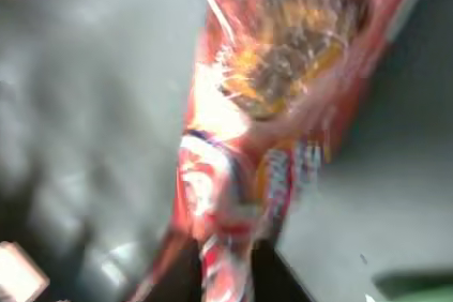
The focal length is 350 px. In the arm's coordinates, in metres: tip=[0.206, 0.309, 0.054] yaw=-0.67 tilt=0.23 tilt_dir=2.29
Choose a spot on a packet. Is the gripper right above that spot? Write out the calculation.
Packet: pixel (275, 102)
Going straight down, the gripper lands at: (242, 192)
Error right in the picture ≈ 0.011 m
Error up in the picture ≈ 0.041 m
Picture right, in the arm's axes = (cos(yaw), sin(yaw)) = (cos(-0.67), sin(-0.67)) = (0.784, -0.621)
Picture up, in the arm's axes = (-sin(yaw), cos(yaw)) = (0.621, 0.784)
Move = error right × picture right + error up × picture up = 0.011 × (0.784, -0.621) + 0.041 × (0.621, 0.784) = (0.034, 0.025) m
Goal = tip + move = (0.206, 0.309) + (0.034, 0.025) = (0.240, 0.334) m
Length of the move = √(0.034² + 0.025²) = 0.042 m
Lined up (within 0.02 m)? 0.042 ≥ 0.02, so no
